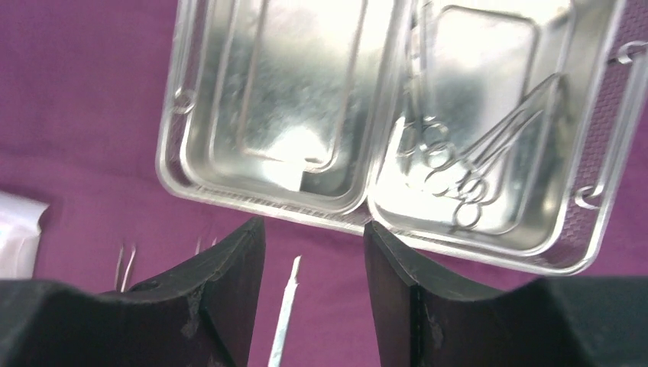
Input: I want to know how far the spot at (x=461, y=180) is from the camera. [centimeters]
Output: ~31.5 centimeters
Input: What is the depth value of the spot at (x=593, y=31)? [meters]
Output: ~0.271 meters
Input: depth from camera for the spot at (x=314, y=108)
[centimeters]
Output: ~31.5 centimeters
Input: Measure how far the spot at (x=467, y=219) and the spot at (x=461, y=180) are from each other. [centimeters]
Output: ~3.8 centimeters
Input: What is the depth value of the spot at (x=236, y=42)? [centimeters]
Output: ~31.2 centimeters
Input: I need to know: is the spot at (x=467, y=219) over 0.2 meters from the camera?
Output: yes
